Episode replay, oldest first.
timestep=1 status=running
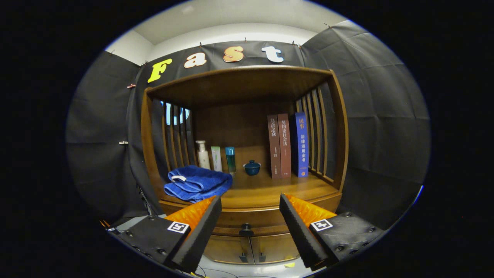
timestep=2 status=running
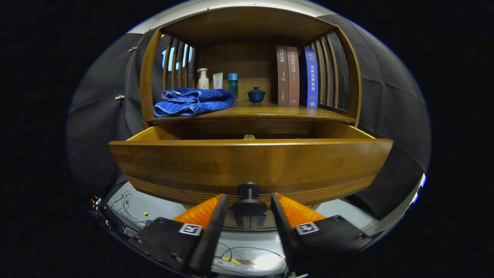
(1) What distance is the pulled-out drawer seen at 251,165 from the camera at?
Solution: Roughly 5.8 inches.
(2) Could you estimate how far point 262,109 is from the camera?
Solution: Roughly 11.7 inches.
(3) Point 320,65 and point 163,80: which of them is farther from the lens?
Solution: Point 320,65.
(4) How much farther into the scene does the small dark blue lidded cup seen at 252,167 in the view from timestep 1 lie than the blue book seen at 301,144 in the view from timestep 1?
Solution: Roughly 2.8 inches.
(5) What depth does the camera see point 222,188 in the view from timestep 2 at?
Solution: Roughly 6.4 inches.
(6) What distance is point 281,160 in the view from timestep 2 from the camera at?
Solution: Roughly 5.6 inches.
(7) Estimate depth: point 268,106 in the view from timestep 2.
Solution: Roughly 14.2 inches.
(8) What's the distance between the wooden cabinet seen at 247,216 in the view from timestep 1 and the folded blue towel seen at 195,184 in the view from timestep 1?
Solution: Roughly 7.0 inches.
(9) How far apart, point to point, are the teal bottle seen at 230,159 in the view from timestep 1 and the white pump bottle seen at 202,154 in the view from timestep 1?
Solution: Roughly 5.0 inches.
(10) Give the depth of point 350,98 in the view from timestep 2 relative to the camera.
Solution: Roughly 8.8 inches.
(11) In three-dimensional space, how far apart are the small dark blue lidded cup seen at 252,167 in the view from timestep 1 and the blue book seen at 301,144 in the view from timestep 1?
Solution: Roughly 8.6 inches.
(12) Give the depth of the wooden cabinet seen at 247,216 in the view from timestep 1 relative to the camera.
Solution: Roughly 10.5 inches.
